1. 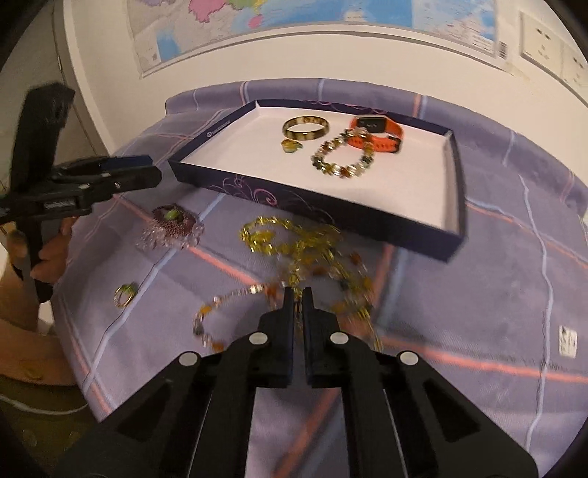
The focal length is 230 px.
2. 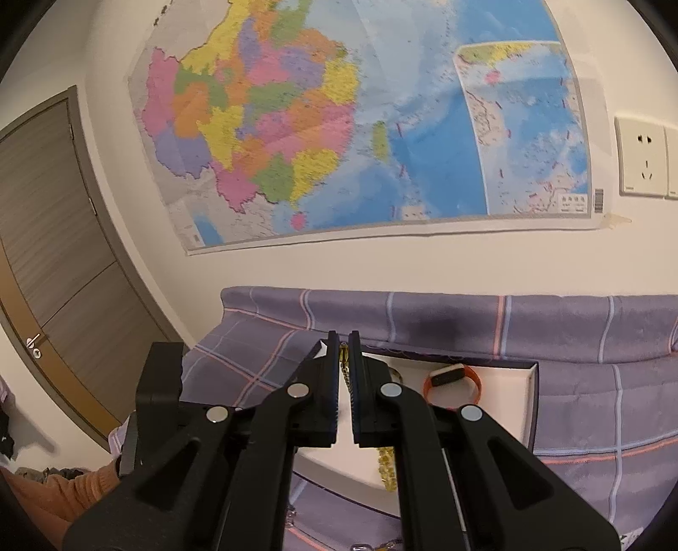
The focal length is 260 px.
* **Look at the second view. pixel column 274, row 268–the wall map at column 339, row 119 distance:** 33.1 centimeters
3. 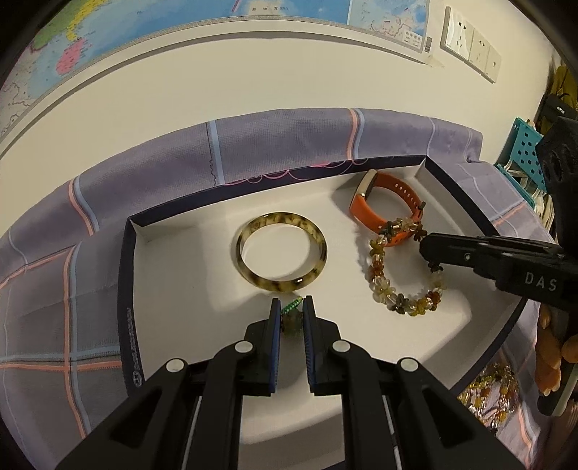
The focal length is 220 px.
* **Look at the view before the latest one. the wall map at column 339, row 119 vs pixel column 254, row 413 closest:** pixel column 254, row 413
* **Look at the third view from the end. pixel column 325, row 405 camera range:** 9.8 centimeters
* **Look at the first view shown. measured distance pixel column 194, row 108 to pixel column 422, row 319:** 62.5 centimeters
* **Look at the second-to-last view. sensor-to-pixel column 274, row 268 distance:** 52.2 centimeters
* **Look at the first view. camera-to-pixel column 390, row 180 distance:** 20.1 centimeters
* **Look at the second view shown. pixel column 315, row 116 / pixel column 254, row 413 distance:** 32.9 centimeters
